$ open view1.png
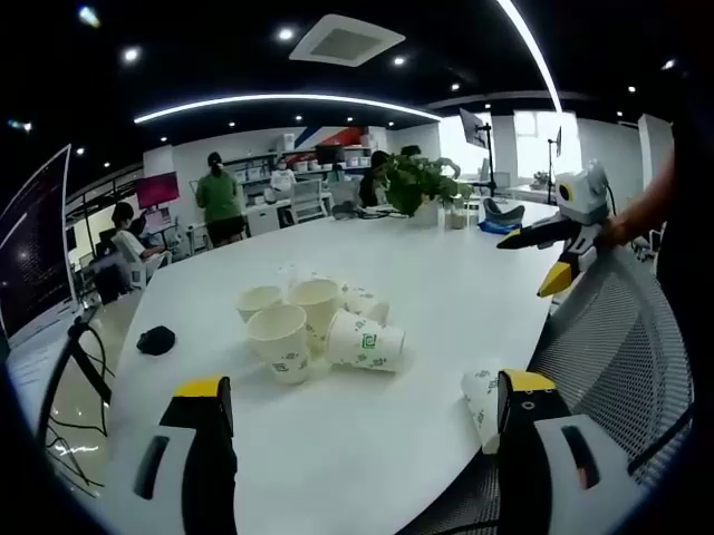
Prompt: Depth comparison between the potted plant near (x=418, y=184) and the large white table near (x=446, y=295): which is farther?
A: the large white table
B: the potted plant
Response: B: the potted plant

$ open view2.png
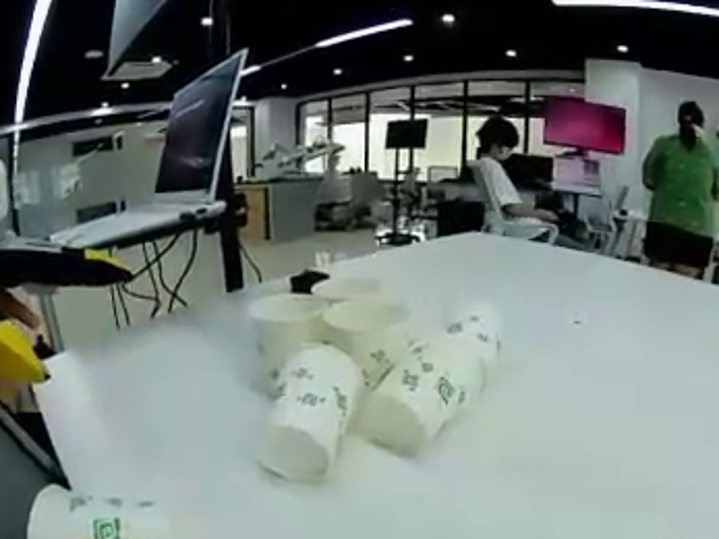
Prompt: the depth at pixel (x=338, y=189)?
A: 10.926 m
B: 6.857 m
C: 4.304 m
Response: C: 4.304 m

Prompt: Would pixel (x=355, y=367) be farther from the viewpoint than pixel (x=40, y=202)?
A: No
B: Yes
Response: A: No

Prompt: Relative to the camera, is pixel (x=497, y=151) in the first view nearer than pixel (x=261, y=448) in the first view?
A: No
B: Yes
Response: A: No

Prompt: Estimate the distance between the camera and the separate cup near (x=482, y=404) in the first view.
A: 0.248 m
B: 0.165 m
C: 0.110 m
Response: B: 0.165 m

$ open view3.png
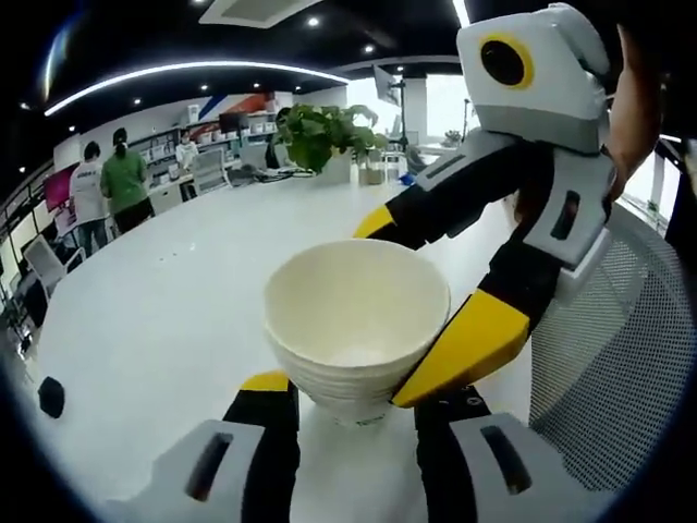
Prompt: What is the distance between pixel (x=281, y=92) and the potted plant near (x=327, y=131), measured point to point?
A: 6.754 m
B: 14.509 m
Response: A: 6.754 m

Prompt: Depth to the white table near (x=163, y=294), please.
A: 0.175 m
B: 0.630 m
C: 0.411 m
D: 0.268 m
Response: D: 0.268 m

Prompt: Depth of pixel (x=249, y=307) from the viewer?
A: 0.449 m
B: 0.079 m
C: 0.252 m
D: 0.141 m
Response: C: 0.252 m

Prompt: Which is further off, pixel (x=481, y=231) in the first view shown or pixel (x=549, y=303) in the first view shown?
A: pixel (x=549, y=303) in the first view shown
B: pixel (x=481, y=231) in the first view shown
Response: B: pixel (x=481, y=231) in the first view shown

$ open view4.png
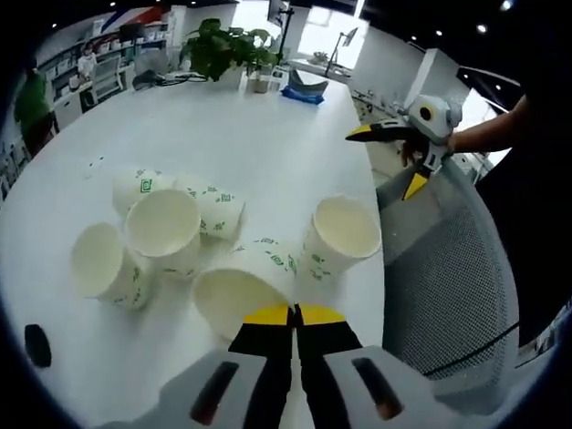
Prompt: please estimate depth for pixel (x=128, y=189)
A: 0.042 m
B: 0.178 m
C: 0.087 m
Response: B: 0.178 m

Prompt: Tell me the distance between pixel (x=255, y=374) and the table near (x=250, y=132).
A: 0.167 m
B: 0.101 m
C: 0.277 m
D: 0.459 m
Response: D: 0.459 m

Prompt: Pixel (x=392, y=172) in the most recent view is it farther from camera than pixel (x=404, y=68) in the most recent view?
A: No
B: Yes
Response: A: No

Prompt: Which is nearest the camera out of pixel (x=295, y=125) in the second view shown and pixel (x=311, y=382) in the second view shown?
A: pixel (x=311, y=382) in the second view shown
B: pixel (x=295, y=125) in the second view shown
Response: A: pixel (x=311, y=382) in the second view shown

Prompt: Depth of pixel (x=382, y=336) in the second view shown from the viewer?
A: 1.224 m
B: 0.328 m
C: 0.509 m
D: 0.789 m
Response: B: 0.328 m

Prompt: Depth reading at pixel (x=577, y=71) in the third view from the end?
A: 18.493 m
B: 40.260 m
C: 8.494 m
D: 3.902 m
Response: D: 3.902 m

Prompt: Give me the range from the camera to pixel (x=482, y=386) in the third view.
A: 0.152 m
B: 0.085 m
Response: A: 0.152 m

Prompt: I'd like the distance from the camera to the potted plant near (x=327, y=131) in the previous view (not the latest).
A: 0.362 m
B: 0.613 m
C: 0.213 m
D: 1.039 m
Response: B: 0.613 m

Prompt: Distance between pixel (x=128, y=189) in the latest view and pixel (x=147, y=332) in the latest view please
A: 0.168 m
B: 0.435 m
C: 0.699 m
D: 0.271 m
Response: A: 0.168 m

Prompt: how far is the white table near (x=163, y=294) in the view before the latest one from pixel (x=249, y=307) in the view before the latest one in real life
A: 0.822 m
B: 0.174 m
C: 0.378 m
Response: B: 0.174 m

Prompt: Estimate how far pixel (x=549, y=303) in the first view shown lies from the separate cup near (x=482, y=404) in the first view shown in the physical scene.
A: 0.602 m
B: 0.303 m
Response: B: 0.303 m

